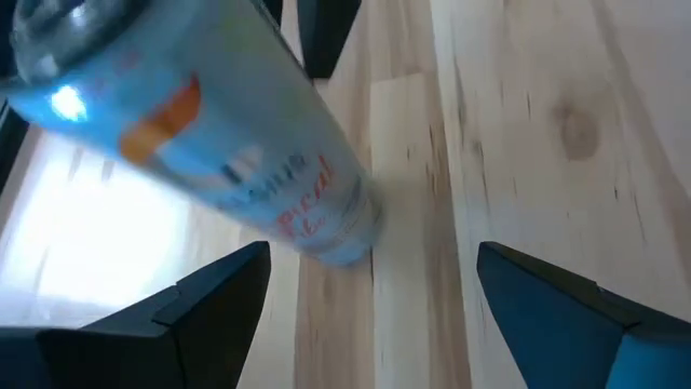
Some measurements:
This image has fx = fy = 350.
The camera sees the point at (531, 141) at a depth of 18 centimetres.
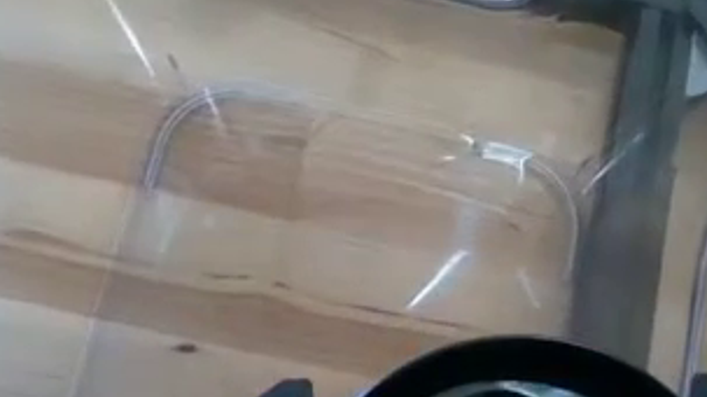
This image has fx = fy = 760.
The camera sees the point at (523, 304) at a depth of 24 centimetres.
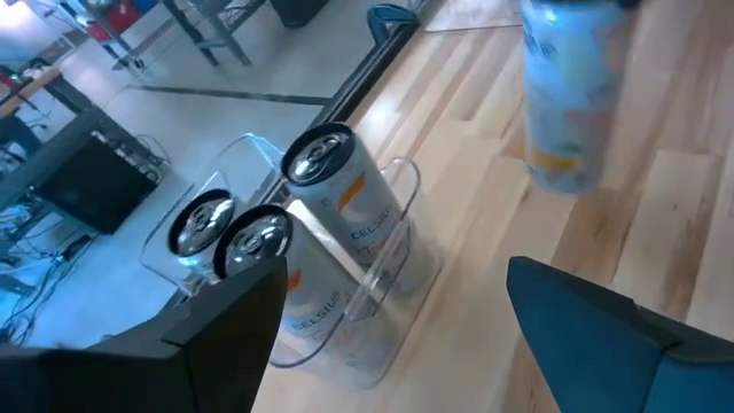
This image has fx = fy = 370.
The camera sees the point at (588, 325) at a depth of 7 centimetres.
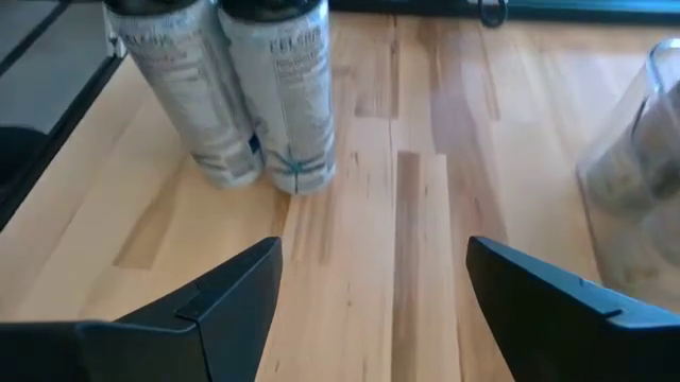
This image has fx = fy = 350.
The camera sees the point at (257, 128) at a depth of 22 centimetres.
